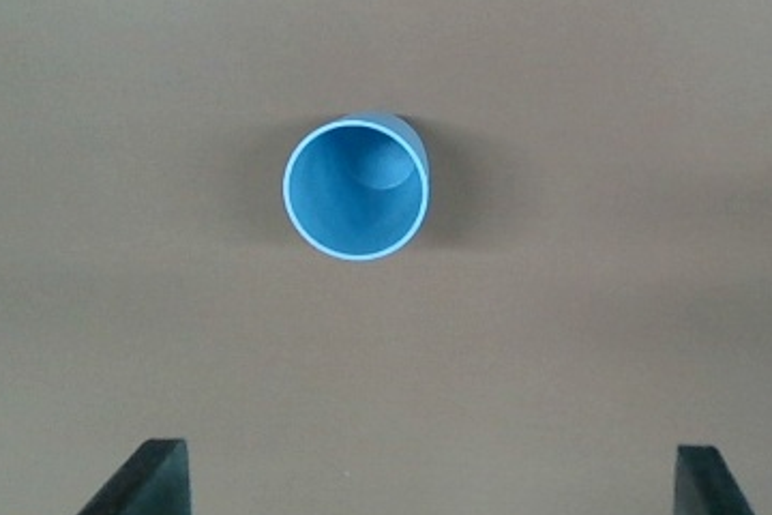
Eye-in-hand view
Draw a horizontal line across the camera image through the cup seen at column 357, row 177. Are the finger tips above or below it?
Below

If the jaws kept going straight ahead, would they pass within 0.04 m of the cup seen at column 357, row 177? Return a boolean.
False

